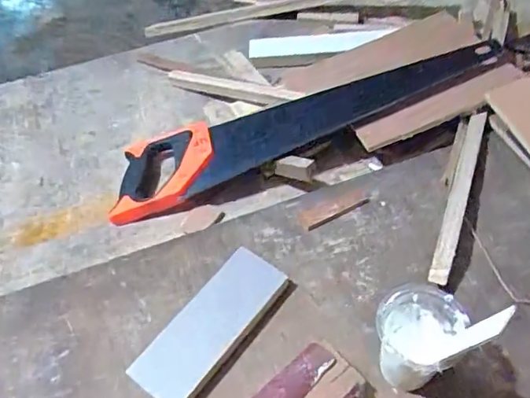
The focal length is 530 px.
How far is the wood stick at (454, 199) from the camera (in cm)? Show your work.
Edges: (479, 113), (436, 284)
Actual span ≈ 19.6 cm
Span in pixels = √((479 − 436)² + (284 − 113)²) = 176 px
Depth = focal length × actual span / span in pixels = 530 × 19.6 / 176 = 59.0 cm
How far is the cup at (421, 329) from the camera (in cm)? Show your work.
Edges: (412, 282), (412, 390)
Actual span ≈ 9.4 cm
Span in pixels = 390 − 282 = 108 px
Depth = focal length × actual span / span in pixels = 530 × 9.4 / 108 = 46.1 cm
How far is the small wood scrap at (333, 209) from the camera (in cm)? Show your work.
Edges: (300, 223), (365, 192)
Actual span ≈ 8.1 cm
Span in pixels = √((365 − 300)² + (223 − 192)²) = 72 px
Depth = focal length × actual span / span in pixels = 530 × 8.1 / 72 = 59.6 cm
